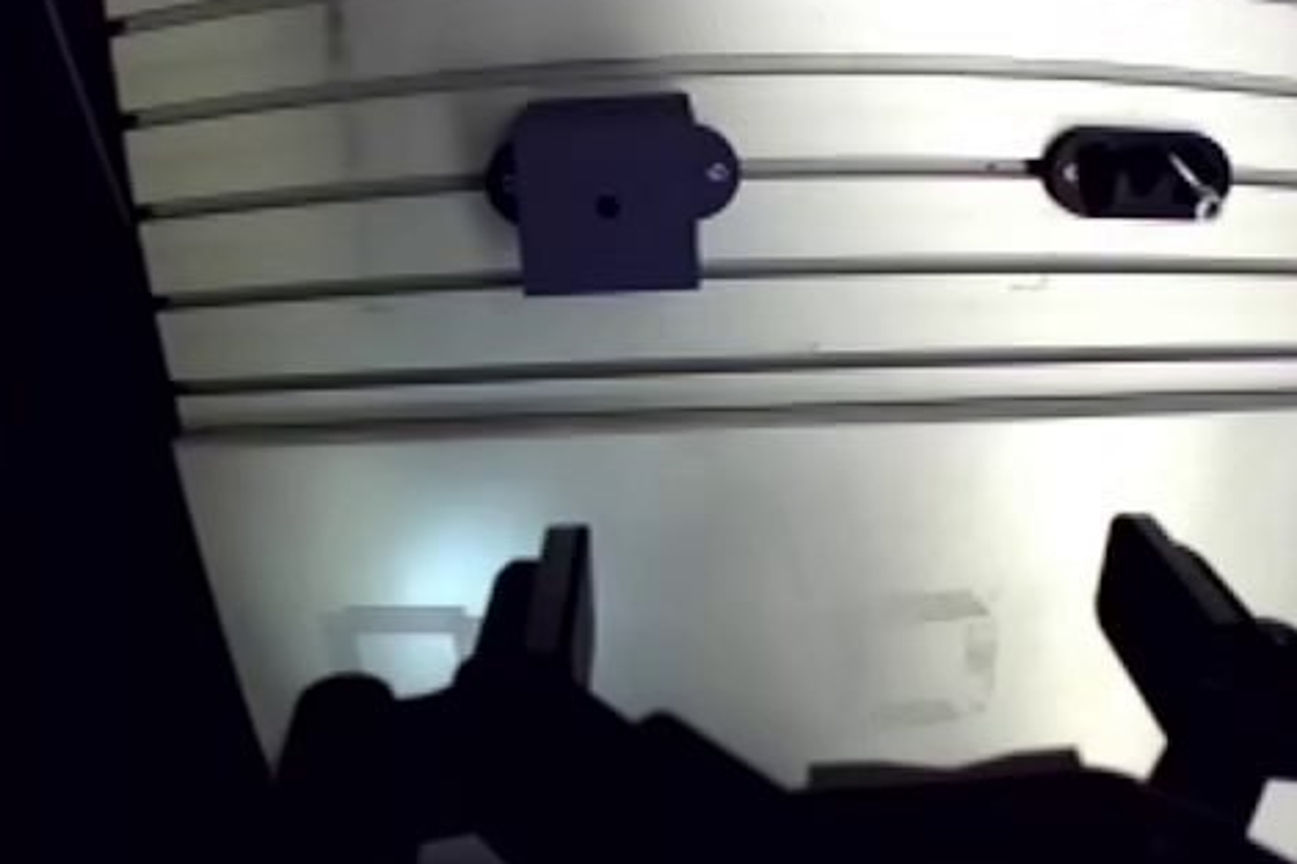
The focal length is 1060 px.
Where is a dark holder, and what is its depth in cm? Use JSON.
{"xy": [611, 175], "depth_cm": 42.3}
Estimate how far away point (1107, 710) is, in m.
0.619
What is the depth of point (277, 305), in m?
0.519
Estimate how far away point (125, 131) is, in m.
0.481
